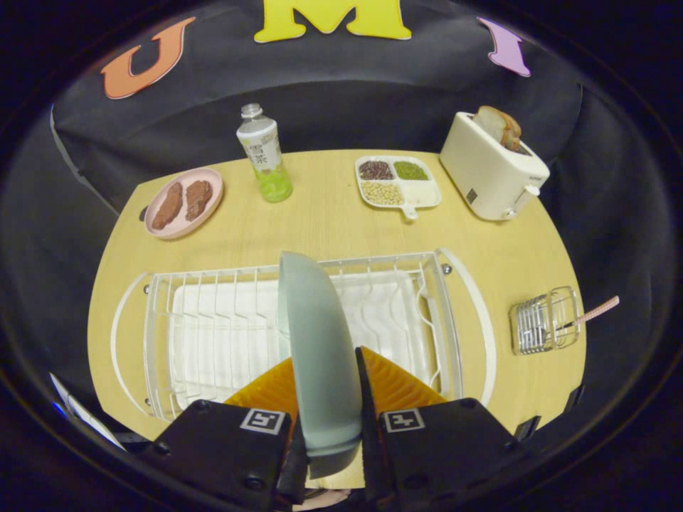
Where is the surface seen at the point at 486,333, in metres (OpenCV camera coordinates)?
(0.230, 0.137, 0.288)

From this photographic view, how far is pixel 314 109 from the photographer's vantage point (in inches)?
17.64

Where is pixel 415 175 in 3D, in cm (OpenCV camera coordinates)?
(16.4, -20.7, 46.3)

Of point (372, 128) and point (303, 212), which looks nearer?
point (303, 212)

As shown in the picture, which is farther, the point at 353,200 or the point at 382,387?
the point at 353,200

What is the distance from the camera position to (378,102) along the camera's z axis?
0.436 m

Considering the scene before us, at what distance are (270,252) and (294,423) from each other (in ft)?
1.108

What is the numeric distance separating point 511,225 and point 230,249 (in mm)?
592

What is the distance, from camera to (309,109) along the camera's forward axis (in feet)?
1.459

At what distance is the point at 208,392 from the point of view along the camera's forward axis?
0.236 metres

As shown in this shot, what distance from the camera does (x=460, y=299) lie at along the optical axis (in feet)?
1.064

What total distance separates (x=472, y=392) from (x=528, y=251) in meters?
0.350

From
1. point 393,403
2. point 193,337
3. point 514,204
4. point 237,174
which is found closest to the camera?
point 393,403

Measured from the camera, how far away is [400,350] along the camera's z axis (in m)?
0.285

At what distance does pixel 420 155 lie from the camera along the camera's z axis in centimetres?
54.8

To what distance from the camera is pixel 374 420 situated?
0.203ft

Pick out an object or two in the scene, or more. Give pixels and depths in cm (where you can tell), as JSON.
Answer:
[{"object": "pink dish", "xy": [183, 203], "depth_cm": 42.9}, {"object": "table", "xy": [330, 227], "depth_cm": 40.3}, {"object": "plate", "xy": [319, 355]}, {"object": "basket", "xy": [545, 328]}, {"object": "toaster", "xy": [491, 169], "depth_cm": 30.5}, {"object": "rack", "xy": [216, 334], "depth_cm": 29.1}]

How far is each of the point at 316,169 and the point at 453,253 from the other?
0.366 m
